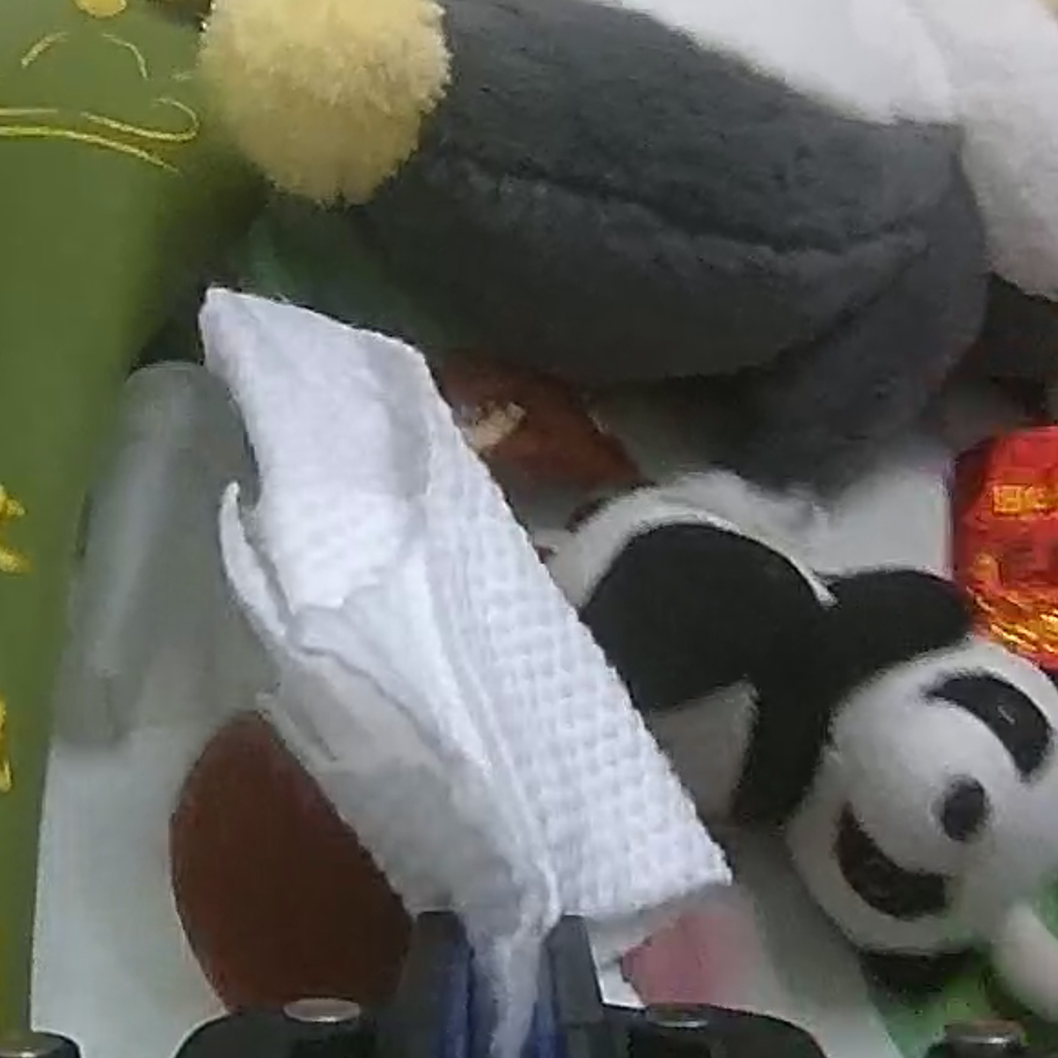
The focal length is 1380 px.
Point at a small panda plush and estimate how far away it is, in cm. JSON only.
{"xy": [927, 780], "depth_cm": 20.9}
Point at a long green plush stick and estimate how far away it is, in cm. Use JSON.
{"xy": [43, 178], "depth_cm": 24.9}
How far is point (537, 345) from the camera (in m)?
0.272
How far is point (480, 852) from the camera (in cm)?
14.9
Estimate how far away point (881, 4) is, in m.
0.313
